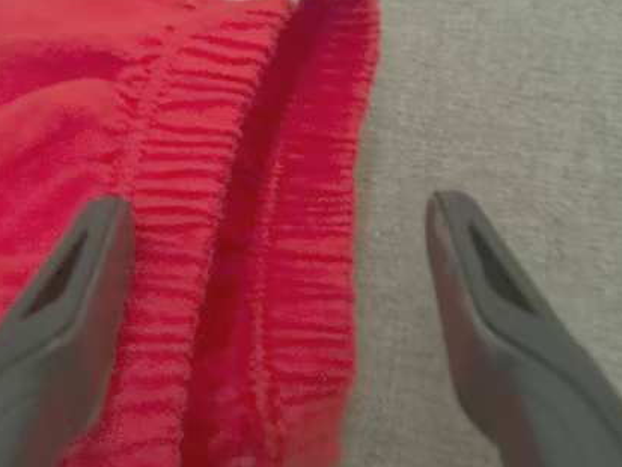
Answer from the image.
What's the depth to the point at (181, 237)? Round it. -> Approximately 11 cm
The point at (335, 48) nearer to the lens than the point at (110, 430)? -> No
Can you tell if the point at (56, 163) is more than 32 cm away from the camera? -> No
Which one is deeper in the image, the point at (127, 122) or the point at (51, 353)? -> The point at (127, 122)
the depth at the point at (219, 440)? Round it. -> Approximately 12 cm
